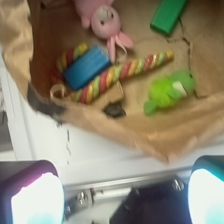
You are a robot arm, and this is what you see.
| the green plush bird located at (170, 90) estimated length (centimeters) | 6.1 |
| estimated width of the green plush bird located at (170, 90) (centimeters) | 3.6 |
| spatial distance the blue block located at (86, 67) to the pink bunny located at (99, 13) (centimeters) | 6.5 |
